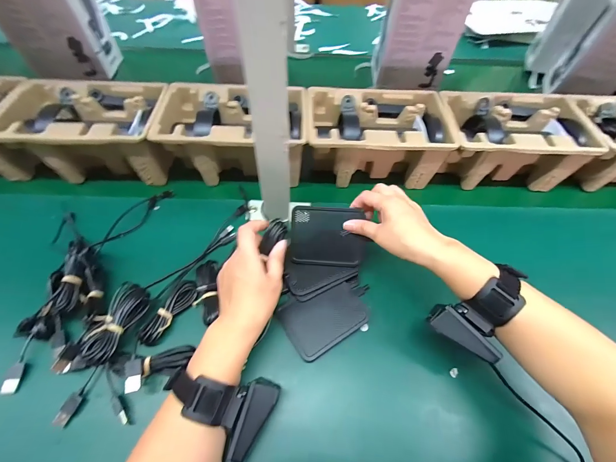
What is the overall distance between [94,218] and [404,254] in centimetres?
42.5

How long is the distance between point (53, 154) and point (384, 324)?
525 mm

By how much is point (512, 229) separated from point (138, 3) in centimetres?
119.3

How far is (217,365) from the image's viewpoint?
274mm

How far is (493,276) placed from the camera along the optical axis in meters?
0.279

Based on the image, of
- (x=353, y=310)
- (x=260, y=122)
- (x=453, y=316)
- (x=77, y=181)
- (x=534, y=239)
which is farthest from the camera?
(x=534, y=239)

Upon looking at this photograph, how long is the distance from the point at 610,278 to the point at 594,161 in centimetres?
23.5

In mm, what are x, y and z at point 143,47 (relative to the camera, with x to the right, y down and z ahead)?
(-457, -509, 798)

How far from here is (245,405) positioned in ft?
0.907

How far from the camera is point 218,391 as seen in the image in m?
0.263

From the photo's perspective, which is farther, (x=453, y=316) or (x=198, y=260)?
(x=198, y=260)

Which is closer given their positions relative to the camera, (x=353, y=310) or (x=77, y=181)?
(x=353, y=310)

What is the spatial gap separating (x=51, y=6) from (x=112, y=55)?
0.147 metres

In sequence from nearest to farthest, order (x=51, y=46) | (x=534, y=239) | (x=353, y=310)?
(x=353, y=310) → (x=534, y=239) → (x=51, y=46)

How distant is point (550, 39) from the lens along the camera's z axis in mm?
704

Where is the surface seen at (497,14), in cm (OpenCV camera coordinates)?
(61.2, -69.9, 92.6)

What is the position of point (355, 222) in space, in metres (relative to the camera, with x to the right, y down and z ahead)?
(0.062, -0.011, 0.374)

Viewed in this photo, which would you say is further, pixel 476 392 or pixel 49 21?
pixel 49 21

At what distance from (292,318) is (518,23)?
3.661ft

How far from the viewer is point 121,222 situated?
0.426 meters

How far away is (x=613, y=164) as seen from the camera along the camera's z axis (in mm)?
474

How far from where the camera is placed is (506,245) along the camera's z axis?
0.620 m

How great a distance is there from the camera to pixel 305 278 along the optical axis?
38.7 centimetres
